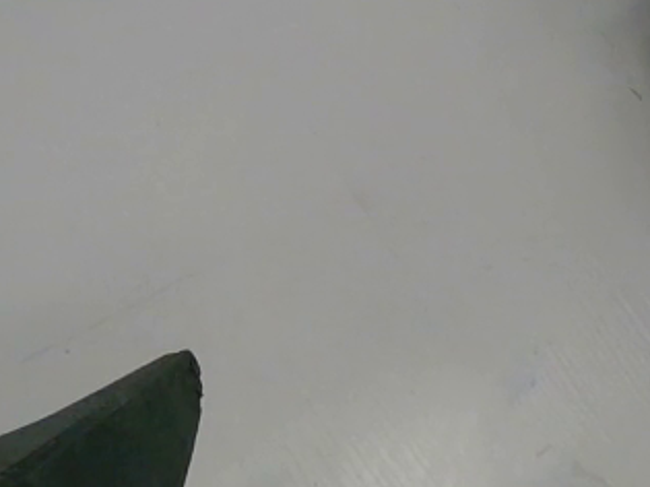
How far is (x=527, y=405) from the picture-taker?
16.80 inches

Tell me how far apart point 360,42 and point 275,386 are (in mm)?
217

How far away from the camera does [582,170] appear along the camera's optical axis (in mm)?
495

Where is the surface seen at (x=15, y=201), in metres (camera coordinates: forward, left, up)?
(0.417, 0.147, 0.020)

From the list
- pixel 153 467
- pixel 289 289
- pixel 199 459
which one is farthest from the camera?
pixel 289 289

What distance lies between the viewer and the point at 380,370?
419 millimetres

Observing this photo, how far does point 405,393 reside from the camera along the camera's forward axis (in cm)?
41.6

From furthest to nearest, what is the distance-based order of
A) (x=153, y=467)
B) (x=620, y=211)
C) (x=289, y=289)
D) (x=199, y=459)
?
(x=620, y=211), (x=289, y=289), (x=199, y=459), (x=153, y=467)

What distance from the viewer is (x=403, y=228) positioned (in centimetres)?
45.3

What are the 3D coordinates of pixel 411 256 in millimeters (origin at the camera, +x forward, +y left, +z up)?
(448, -48, -8)

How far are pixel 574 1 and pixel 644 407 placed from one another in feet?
0.934

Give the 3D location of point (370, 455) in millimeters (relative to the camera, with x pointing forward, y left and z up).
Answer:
(400, -23, -105)

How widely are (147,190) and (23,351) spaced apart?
0.099 metres

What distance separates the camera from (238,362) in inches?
16.00

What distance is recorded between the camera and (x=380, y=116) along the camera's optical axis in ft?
1.572

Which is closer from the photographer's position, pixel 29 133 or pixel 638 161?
pixel 29 133

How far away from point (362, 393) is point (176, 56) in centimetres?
21.1

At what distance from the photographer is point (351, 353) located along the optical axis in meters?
0.419

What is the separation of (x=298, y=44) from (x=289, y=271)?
0.142m

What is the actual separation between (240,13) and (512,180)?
0.186 metres

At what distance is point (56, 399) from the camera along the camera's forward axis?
15.12 inches

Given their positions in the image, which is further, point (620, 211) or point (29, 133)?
point (620, 211)

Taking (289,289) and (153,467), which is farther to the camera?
(289,289)
